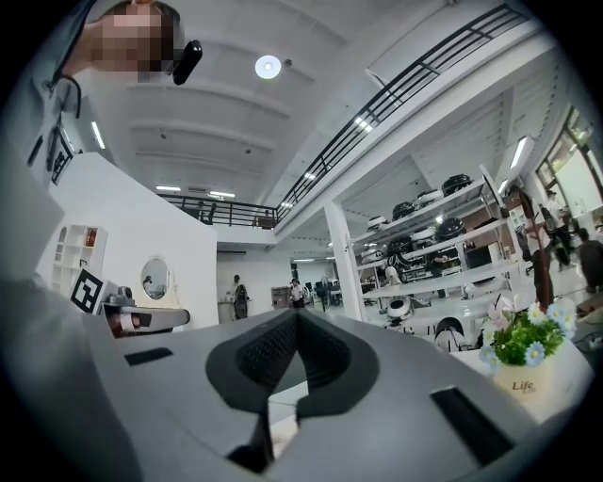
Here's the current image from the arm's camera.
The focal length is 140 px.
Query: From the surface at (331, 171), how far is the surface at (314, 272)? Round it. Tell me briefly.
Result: Measured in 3D, the distance from the surface at (331, 171) to the surface at (314, 272) is 5.6 metres.
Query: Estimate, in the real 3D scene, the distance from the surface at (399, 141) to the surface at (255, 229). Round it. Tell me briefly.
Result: The surface at (399, 141) and the surface at (255, 229) sit about 4.0 metres from each other.
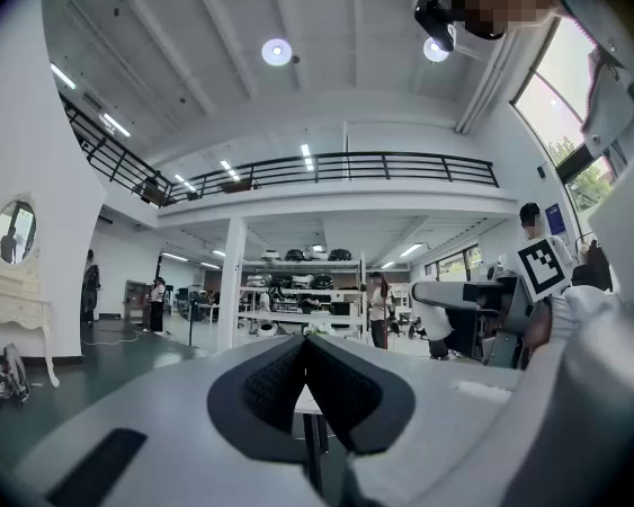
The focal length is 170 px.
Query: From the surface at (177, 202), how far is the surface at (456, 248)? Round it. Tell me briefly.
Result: Measured in 3D, the distance from the surface at (177, 202) to the surface at (456, 248) is 8.1 metres.
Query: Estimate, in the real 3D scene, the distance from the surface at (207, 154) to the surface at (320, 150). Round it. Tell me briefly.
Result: The surface at (207, 154) and the surface at (320, 150) sit about 4.5 metres from each other.
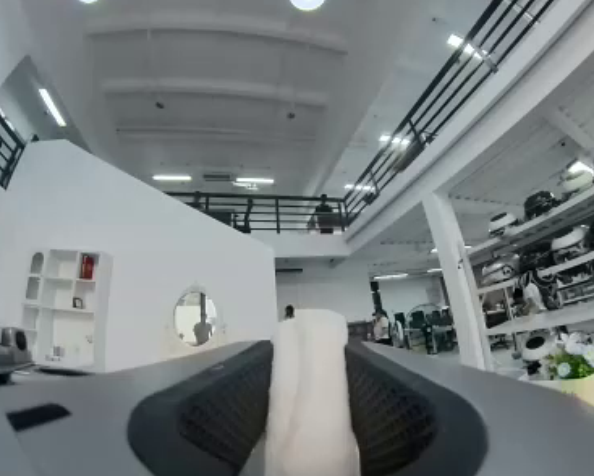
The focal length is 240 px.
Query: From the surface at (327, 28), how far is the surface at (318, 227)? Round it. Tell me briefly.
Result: Measured in 3D, the distance from the surface at (327, 28) to the surface at (318, 227) is 4.4 metres.
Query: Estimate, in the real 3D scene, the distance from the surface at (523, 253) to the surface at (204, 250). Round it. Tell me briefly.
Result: The surface at (523, 253) and the surface at (204, 250) sit about 3.3 metres from each other.
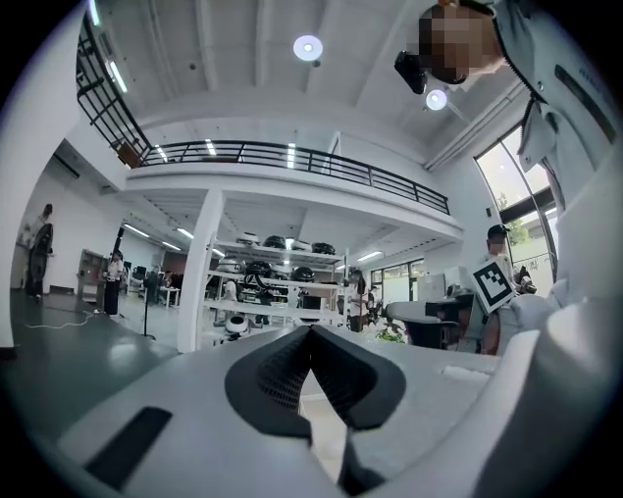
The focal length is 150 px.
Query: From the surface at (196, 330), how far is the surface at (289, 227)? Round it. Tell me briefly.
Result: Measured in 3D, the distance from the surface at (196, 330) to the surface at (289, 227) is 2.9 metres.
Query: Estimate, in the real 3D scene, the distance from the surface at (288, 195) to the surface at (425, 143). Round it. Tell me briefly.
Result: The surface at (288, 195) and the surface at (425, 143) sit about 5.3 metres from each other.
